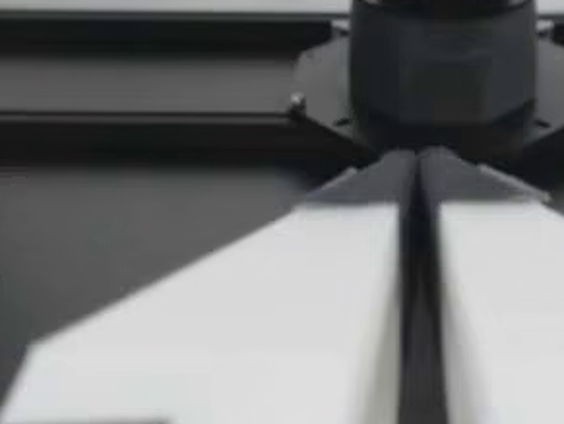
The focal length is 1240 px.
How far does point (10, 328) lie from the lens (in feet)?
2.162

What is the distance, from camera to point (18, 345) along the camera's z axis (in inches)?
25.50

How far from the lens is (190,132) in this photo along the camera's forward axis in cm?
81.1

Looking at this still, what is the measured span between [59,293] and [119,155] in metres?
0.151

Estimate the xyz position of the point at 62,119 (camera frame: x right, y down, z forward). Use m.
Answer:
(-0.140, -0.061, 0.821)

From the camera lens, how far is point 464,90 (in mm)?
744

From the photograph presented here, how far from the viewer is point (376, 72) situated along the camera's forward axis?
766mm

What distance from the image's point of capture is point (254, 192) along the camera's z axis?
2.493ft

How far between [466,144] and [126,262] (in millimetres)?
209

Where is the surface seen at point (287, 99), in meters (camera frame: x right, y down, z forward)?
(0.004, -0.079, 0.868)

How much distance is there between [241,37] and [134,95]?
0.369 feet

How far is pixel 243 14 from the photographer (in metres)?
0.967

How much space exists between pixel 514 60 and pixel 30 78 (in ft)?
1.206

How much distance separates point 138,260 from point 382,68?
0.190 m

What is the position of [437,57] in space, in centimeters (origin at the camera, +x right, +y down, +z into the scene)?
(9.3, -9.3, 73.6)

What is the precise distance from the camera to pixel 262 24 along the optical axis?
0.951 meters

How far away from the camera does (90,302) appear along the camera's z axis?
26.55 inches
